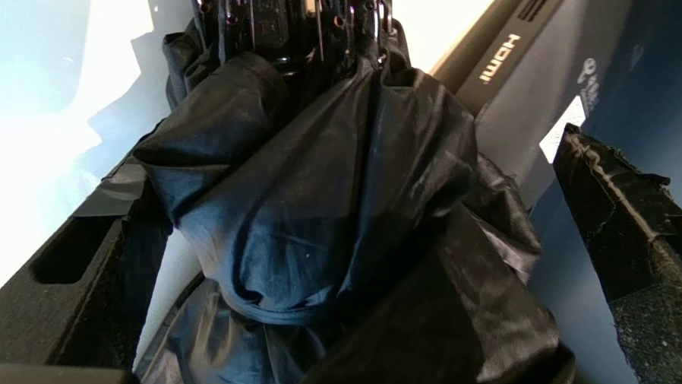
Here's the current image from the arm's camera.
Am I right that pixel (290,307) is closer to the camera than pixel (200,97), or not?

no

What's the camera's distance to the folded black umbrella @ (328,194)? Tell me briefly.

About 104 millimeters from the camera.

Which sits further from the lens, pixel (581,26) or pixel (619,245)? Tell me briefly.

That's pixel (581,26).

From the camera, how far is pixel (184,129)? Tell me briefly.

90 millimeters or so.

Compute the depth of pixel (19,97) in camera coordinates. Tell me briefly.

The camera is 107 millimeters from pixel (19,97).

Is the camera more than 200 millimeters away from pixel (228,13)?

no

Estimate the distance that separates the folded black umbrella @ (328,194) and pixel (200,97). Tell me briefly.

About 33 millimeters, straight-line.

